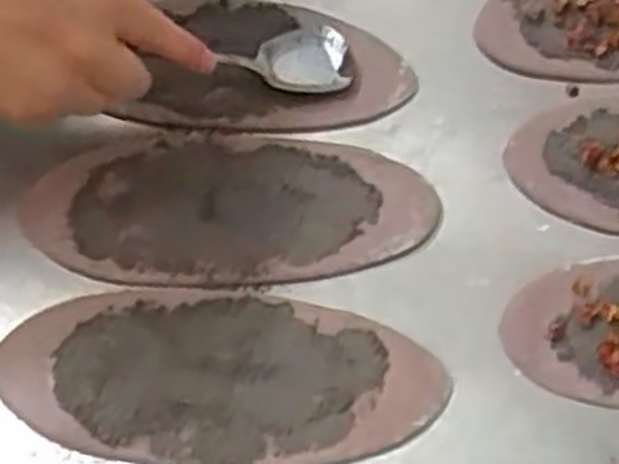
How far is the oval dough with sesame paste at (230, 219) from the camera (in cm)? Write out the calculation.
Edge pixels: (18, 208), (443, 208)
Actual size ≈ 21.4 cm
Size in the image = 443 - 18 = 425 px
Focal length ≈ 970 px
Depth = focal length * actual size / size in the image = 970 * 21.4 / 425 = 48.8 cm
